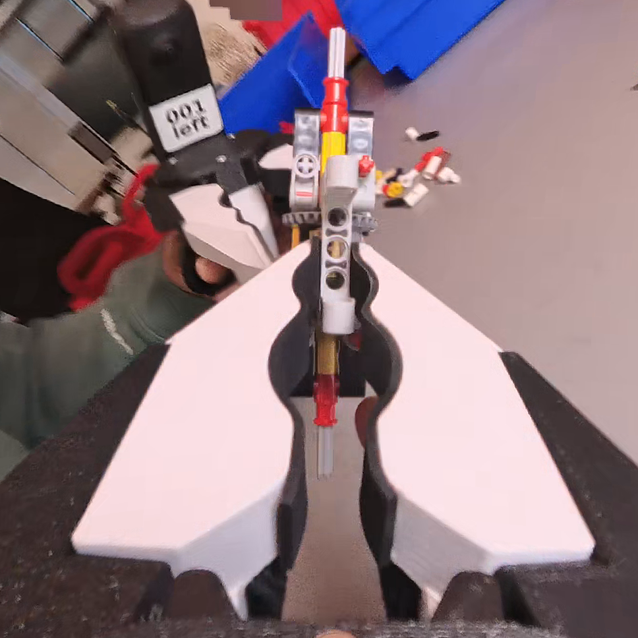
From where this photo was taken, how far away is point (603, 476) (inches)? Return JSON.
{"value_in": 2.8}
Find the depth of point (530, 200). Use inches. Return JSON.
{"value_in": 10.9}
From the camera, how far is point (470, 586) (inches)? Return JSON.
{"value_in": 2.4}
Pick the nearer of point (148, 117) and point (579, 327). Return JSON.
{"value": "point (579, 327)"}
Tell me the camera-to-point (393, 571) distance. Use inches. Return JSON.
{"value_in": 7.8}
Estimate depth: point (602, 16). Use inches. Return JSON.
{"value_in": 13.7}
